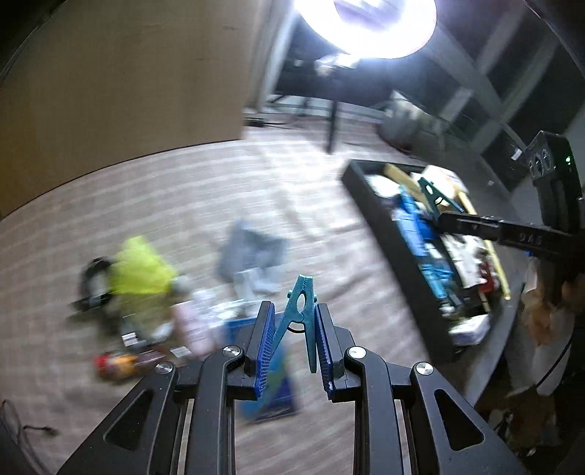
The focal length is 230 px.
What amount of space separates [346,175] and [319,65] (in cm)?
23.0

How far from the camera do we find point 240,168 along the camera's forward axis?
1.112 ft

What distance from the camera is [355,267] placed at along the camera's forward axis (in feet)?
1.002

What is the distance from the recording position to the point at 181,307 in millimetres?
197

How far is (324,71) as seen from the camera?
1.120 ft

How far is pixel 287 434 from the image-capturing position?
0.177 meters

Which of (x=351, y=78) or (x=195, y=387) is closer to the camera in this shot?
(x=195, y=387)

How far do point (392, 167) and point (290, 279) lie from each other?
298 mm

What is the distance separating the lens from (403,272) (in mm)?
304

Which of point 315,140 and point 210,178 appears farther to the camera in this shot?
point 315,140

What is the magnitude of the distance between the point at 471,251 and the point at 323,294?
283 millimetres

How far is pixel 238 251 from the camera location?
0.260 metres

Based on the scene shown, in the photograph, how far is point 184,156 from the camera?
12.62 inches

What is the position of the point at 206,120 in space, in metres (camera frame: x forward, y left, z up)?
(0.313, 0.145, 0.213)

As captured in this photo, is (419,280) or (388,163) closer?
(419,280)

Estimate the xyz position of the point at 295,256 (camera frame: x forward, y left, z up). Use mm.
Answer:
(287, -3, -11)

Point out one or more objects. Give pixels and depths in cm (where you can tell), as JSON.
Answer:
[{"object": "large brown panel", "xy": [121, 73]}, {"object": "tripod leg", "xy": [332, 124], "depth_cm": 40.2}, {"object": "bright ring light", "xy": [365, 22]}, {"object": "teal clothespin", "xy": [298, 292]}, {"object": "grey cloth", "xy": [252, 249], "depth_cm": 26.5}, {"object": "black container", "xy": [387, 227], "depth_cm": 31.7}]

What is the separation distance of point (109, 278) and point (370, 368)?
277 mm
